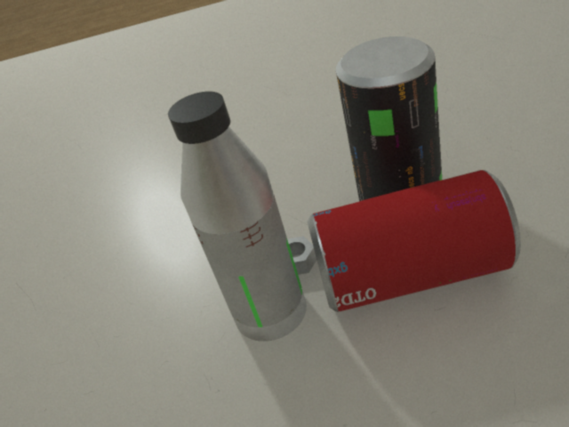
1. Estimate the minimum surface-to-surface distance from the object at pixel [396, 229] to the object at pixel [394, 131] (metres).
approximately 0.019 m
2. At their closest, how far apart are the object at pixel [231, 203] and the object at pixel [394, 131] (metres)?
approximately 0.086 m
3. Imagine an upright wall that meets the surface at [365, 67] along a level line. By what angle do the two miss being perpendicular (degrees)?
approximately 0 deg
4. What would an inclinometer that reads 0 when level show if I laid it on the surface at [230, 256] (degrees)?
approximately 90 deg
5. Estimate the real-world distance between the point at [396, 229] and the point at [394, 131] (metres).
approximately 0.076 m
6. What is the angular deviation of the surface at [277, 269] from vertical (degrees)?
approximately 0 deg
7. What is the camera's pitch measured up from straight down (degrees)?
approximately 51 deg
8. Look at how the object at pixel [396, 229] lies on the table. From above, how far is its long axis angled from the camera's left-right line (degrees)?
approximately 8 deg
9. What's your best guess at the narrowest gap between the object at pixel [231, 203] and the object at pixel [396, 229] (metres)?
approximately 0.015 m
